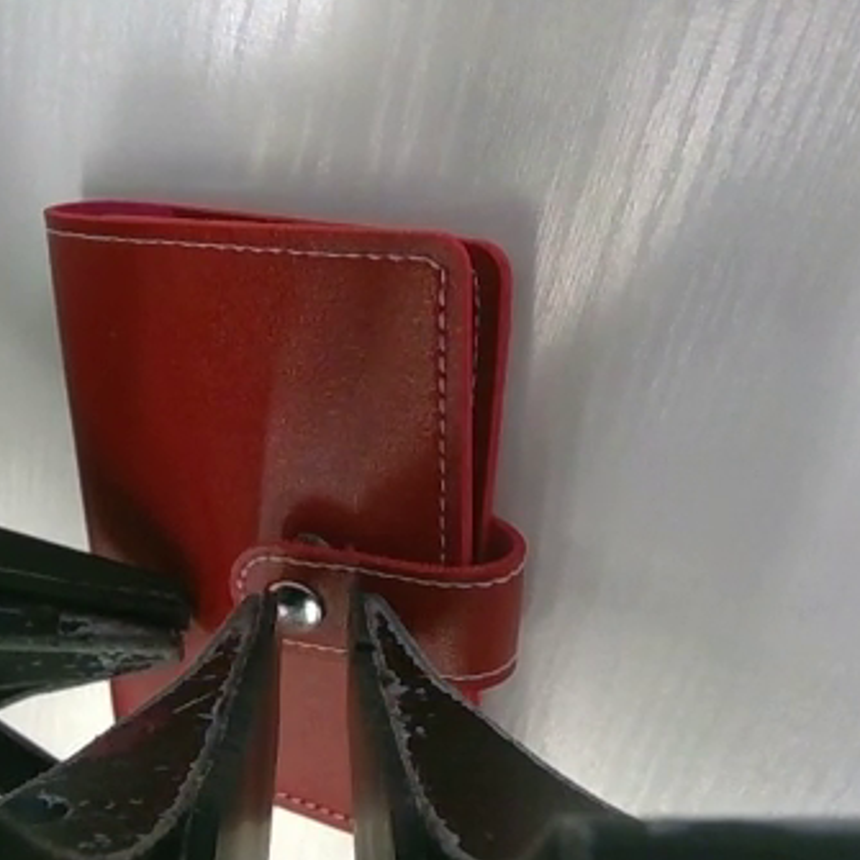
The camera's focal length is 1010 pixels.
Exercise: find the lateral displacement from the fingertips to the red holder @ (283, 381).
left 0.4 cm
How much approach distance remains between the fingertips and the red holder?
[a] 2.4 cm
[b] 1.2 cm
a
